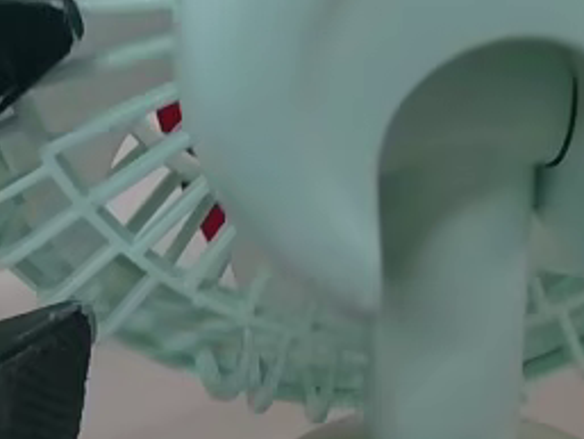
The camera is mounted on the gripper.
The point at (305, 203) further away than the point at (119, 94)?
Nope
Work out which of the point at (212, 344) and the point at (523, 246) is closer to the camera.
The point at (523, 246)
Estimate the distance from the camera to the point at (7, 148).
About 10.6cm
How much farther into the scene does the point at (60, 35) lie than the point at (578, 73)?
About 2.5cm
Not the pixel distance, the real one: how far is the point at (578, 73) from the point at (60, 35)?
About 5.3cm
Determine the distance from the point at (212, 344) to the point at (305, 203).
About 5.9cm
